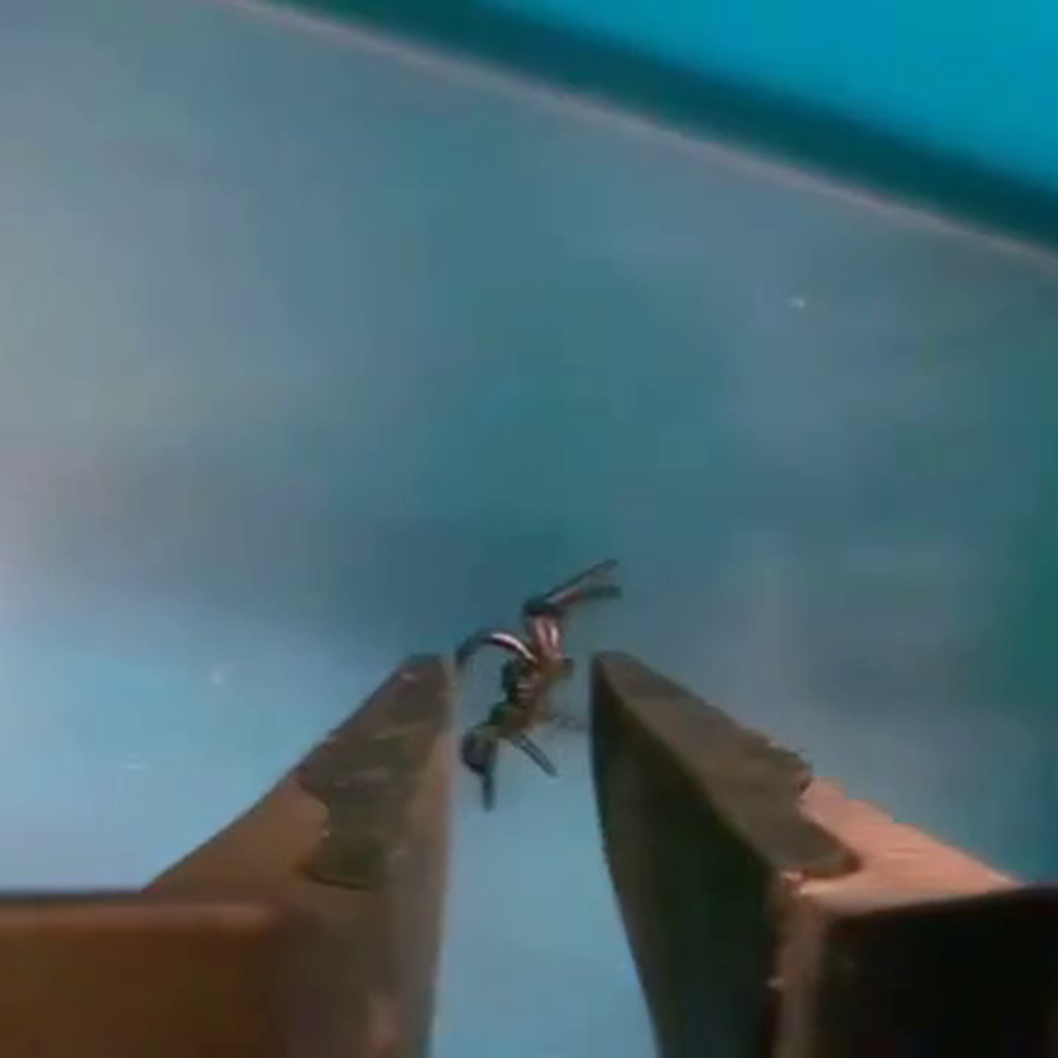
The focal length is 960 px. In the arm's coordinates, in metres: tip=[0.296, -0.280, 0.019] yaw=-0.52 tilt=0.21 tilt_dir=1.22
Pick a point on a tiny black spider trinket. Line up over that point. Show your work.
Tiny black spider trinket: at (518, 674)
Going straight down, the gripper lands at: (522, 632)
Error right in the picture ≈ -0.001 m
Error up in the picture ≈ -0.006 m
Picture right, in the arm's axes = (cos(yaw), sin(yaw)) = (cos(-0.52), sin(-0.52)) = (0.868, -0.497)
Picture up, in the arm's axes = (-sin(yaw), cos(yaw)) = (0.497, 0.868)
Move = error right × picture right + error up × picture up = -0.001 × (0.868, -0.497) + (-0.006) × (0.497, 0.868) = (-0.004, -0.005) m
Target = tip + move = (0.296, -0.280) + (-0.004, -0.005) = (0.292, -0.285) m
Distance to move = √((-0.004)² + (-0.005)²) = 0.006 m
Lined up before moving (within 0.02 m)? 0.006 < 0.02, so yes
